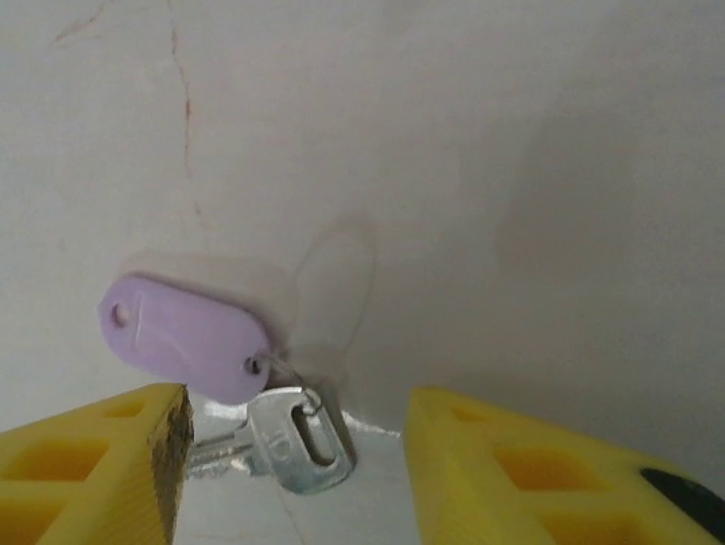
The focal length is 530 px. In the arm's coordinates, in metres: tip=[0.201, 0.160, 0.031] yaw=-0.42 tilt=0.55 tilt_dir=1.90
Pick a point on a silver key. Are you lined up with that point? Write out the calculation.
Silver key: pixel (302, 443)
Where the gripper would land: (335, 373)
Offset right in the image ≈ -0.007 m
Offset up in the image ≈ -0.016 m
Image right, in the arm's axes = (cos(yaw), sin(yaw)) = (cos(-0.42), sin(-0.42)) = (0.913, -0.408)
Image up, in the arm's axes = (-sin(yaw), cos(yaw)) = (0.408, 0.913)
Move = offset right · image right + offset up · image up = -0.007 · (0.913, -0.408) + (-0.016) · (0.408, 0.913) = (-0.013, -0.012) m
Target = tip + move = (0.201, 0.160) + (-0.013, -0.012) = (0.188, 0.148) m
Length of the move = √((-0.013)² + (-0.012)²) = 0.018 m
Lined up (within 0.02 m)? 0.018 < 0.02, so yes
